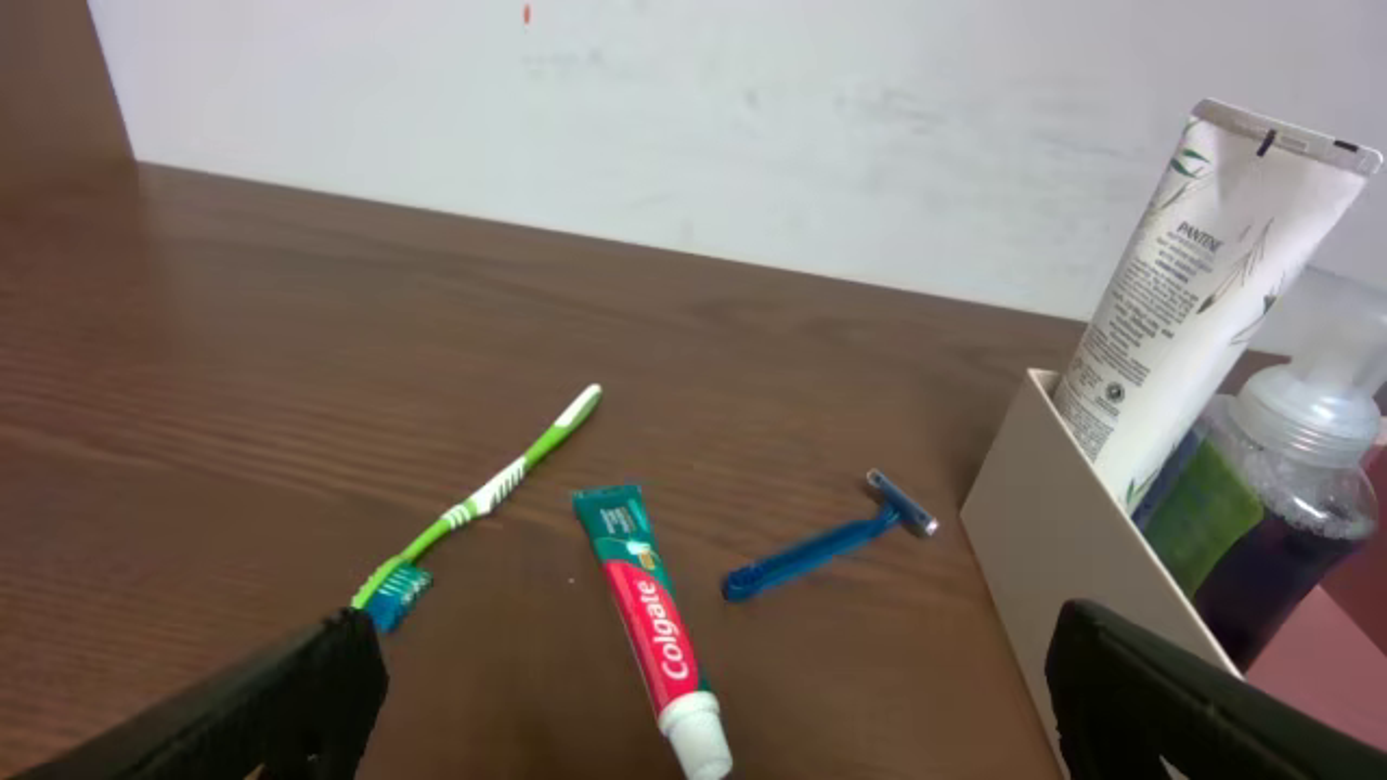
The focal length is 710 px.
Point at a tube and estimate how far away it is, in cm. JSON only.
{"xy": [610, 508], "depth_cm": 32.4}
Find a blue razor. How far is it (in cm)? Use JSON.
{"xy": [807, 555], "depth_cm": 32.4}
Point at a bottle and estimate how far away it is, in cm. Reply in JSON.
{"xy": [1264, 516], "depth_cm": 25.2}
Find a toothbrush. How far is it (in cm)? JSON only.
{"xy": [397, 583], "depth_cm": 27.7}
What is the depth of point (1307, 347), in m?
0.254
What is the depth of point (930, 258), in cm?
59.0
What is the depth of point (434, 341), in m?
0.443
